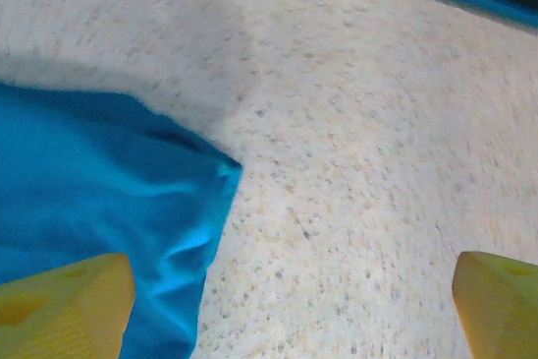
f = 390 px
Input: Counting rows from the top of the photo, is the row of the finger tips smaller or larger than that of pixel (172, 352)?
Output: smaller
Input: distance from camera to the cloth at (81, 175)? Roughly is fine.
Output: about 176 mm
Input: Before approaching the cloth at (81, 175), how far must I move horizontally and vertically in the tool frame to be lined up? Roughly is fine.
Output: 96 mm to the left, 24 mm down
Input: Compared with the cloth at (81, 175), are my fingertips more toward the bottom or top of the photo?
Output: bottom
